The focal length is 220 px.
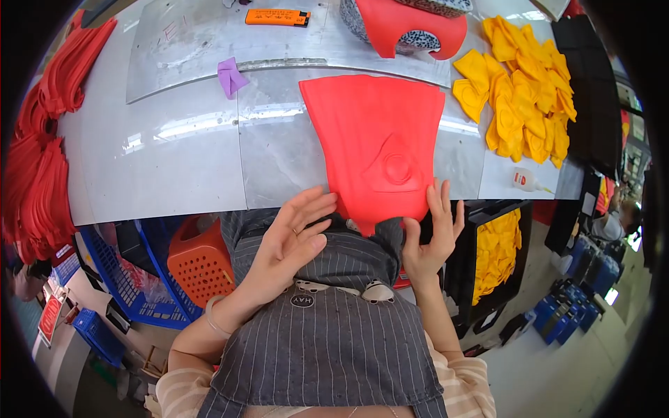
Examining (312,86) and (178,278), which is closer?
(312,86)

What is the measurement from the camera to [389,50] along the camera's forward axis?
0.17 m

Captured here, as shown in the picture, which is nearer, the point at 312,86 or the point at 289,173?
the point at 312,86

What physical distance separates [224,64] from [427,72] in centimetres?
27.1

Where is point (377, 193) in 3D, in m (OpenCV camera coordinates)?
(0.053, -0.029, 0.241)

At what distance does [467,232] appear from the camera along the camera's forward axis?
61.7cm

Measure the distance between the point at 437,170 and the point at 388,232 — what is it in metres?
0.14

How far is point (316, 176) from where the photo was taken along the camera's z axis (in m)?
0.29

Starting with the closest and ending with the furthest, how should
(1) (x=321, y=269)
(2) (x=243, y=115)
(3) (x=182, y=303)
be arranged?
(2) (x=243, y=115)
(1) (x=321, y=269)
(3) (x=182, y=303)

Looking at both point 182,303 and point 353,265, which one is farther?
point 182,303

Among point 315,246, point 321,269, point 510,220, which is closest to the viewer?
point 315,246

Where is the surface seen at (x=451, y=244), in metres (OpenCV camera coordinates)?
(0.167, 0.037, 0.265)

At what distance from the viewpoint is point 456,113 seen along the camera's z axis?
0.878 feet

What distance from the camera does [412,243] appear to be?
277 mm

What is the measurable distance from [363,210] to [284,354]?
0.18 metres

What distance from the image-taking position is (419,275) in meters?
0.29

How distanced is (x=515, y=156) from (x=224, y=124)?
1.704 feet

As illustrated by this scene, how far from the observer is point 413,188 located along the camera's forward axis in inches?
9.62

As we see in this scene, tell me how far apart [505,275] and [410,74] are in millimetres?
996

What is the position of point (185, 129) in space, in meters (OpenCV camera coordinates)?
(-0.204, -0.125, 0.230)

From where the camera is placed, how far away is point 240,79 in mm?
212

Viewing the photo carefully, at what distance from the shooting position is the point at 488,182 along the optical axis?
1.085 feet

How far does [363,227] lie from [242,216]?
0.688 feet
